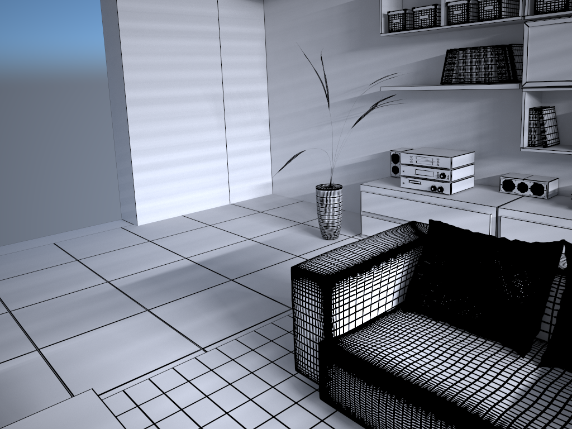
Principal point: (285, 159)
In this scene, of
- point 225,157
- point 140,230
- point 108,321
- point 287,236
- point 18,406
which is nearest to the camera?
point 18,406

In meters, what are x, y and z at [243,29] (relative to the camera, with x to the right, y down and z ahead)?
(-0.45, -1.39, 5.27)

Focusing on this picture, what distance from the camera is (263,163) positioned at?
562 centimetres

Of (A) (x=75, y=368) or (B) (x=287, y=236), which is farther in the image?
(B) (x=287, y=236)

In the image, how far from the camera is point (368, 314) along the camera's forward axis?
2.06 metres

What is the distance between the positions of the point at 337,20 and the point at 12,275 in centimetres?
344

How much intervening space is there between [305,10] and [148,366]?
370cm

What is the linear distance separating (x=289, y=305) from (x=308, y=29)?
3.00m

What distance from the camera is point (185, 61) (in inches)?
191

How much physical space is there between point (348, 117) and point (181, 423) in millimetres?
3299

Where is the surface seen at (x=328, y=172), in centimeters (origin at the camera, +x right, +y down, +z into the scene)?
(43, 13, 502)

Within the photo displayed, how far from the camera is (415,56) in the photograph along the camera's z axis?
407 cm

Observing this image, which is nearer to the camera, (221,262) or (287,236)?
(221,262)

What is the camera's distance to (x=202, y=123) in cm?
504

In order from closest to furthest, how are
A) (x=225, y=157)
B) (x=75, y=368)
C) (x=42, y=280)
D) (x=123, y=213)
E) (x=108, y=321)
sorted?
(x=75, y=368), (x=108, y=321), (x=42, y=280), (x=123, y=213), (x=225, y=157)

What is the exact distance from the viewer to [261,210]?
5.05 metres

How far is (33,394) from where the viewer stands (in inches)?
84.7

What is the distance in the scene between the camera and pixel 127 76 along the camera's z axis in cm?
447

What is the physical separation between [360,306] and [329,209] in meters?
1.91

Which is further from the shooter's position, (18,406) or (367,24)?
(367,24)

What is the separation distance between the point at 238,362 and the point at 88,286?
1.47 metres

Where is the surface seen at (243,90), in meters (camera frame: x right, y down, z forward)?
(-0.46, -0.75, 5.34)

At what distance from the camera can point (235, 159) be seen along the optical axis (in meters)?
5.35
